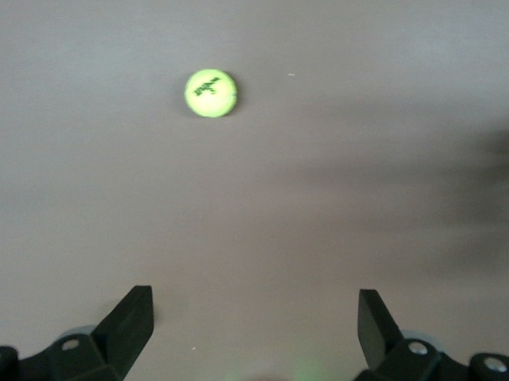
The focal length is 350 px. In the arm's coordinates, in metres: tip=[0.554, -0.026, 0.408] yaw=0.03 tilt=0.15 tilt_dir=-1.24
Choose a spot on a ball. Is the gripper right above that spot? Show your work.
Ball: pixel (210, 94)
Where the gripper would land: (259, 156)
Offset right in the picture ~ -0.064 m
Offset up in the picture ~ 0.101 m
Picture right, in the arm's axes = (cos(yaw), sin(yaw)) = (cos(0.03), sin(0.03)) = (1.000, 0.030)
Picture up, in the arm's axes = (-sin(yaw), cos(yaw)) = (-0.030, 1.000)
Move = offset right * picture right + offset up * picture up = -0.064 * (1.000, 0.030) + 0.101 * (-0.030, 1.000) = (-0.067, 0.099) m
Target = tip + move = (0.554, -0.026) + (-0.067, 0.099) = (0.487, 0.073) m
Distance to move = sqrt((-0.067)**2 + 0.099**2) = 0.120 m
Lined up (within 0.02 m)? 0.120 >= 0.02, so no
